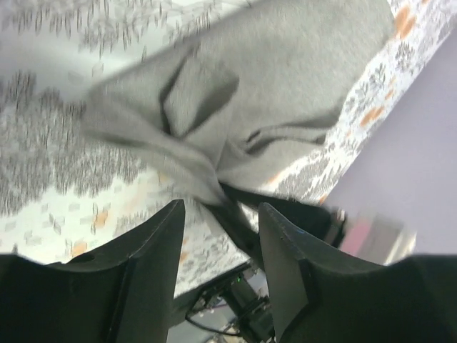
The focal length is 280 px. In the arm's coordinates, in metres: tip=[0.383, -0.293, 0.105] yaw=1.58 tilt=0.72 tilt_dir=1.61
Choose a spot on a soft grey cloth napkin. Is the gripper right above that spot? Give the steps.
Soft grey cloth napkin: at (235, 103)
Going straight down, the gripper lands at: (145, 133)
Error right in the image ≈ 0.082 m
Error up in the image ≈ -0.012 m, after correcting for the viewing angle (in raw pixels, the point is above the landing spot)
Image right, in the arm's axes = (cos(yaw), sin(yaw)) = (cos(1.58), sin(1.58)) = (-0.009, 1.000)
Image up, in the arm's axes = (-sin(yaw), cos(yaw)) = (-1.000, -0.009)
Move = error right × image right + error up × image up = 0.082 × (-0.009, 1.000) + (-0.012) × (-1.000, -0.009) = (0.011, 0.082) m
Target = tip + move = (0.383, -0.293) + (0.011, 0.082) = (0.394, -0.211) m
Distance to move = √(0.011² + 0.082²) = 0.083 m
Lined up (within 0.02 m)? 0.083 ≥ 0.02, so no
